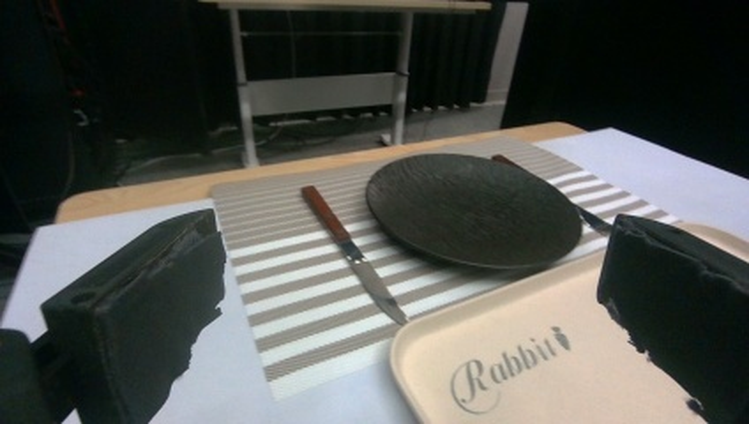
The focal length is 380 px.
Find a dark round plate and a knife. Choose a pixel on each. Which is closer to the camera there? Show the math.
Dark round plate: pixel (474, 209), depth ≈ 38.7 cm
Knife: pixel (354, 253), depth ≈ 32.5 cm
Compare the depths: 32.5 < 38.7
Closer to the camera: knife
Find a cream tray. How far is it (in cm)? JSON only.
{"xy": [530, 371], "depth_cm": 23.9}
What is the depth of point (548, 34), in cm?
143.8
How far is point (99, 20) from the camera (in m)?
1.387
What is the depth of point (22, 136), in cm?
107.7
